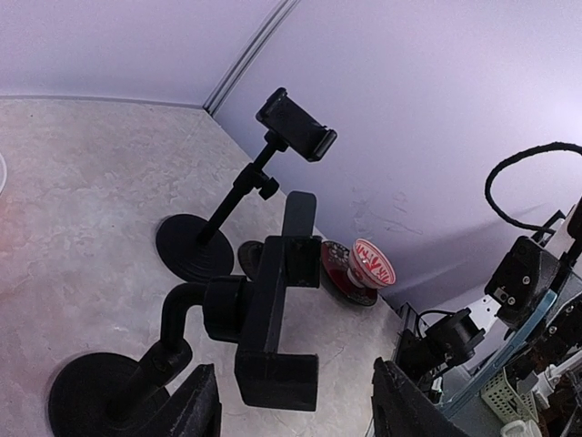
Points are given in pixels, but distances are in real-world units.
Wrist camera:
spatial distance pixel x=198, y=166 to pixel x=414, y=17 = 578 mm
spatial distance pixel x=441, y=230 to pixel x=251, y=368 = 689 mm
spatial distance pixel x=287, y=247 to pixel x=136, y=391 = 125 mm
